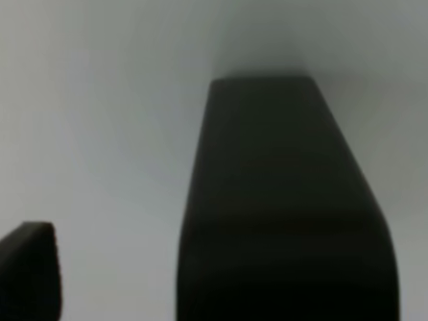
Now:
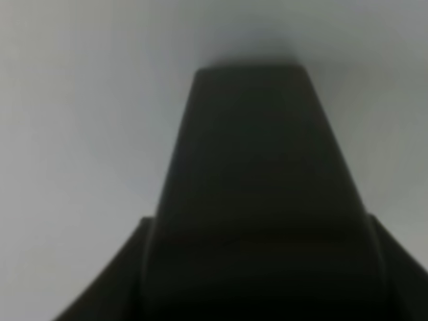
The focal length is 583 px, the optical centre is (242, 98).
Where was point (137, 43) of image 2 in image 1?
[155, 56]
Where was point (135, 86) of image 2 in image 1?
[153, 97]
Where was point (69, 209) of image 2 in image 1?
[90, 216]
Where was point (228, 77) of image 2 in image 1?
[241, 87]
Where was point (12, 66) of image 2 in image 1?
[39, 79]
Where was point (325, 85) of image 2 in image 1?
[334, 95]
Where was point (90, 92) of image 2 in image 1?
[111, 103]
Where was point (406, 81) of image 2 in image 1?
[411, 91]
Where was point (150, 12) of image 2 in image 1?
[167, 27]
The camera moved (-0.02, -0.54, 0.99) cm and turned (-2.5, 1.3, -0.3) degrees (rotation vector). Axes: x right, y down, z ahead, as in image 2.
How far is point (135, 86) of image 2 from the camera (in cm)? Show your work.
Match in image 1: (153, 97)
Lens distortion: small
With the camera's turn undone = (153, 97) rotated by (2.5, -1.3, 0.3) degrees = (139, 71)
Disparity in y = 71 - 86 = -15 px
Pixels from centre = 71 - 98 = -27 px
Depth = (focal length * move down - pixels from centre * move ahead) / disparity = (583 * (-0.54) - (-27) * 0.99) / (-15) = (-314.82 - (-26.73)) / (-15) = -288.09 / (-15) = 19.2 cm
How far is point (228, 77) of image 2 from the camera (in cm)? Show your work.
Match in image 1: (241, 87)
Lens distortion: small
With the camera's turn undone = (241, 87) rotated by (2.5, -1.3, 0.3) degrees = (228, 61)
Disparity in y = 61 - 77 = -16 px
Pixels from centre = 61 - 98 = -37 px
Depth = (focal length * move down - pixels from centre * move ahead) / disparity = (583 * (-0.54) - (-37) * 0.99) / (-16) = (-314.82 - (-36.63)) / (-16) = -278.19 / (-16) = 17.4 cm
